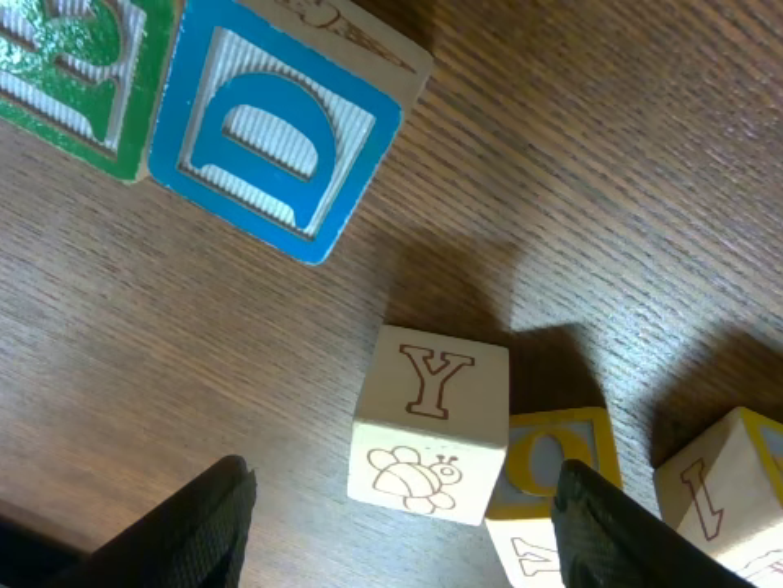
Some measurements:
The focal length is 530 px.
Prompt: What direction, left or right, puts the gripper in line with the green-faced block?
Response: Left.

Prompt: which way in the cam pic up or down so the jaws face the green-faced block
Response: Up.

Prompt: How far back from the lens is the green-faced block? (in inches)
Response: 2.8 in.

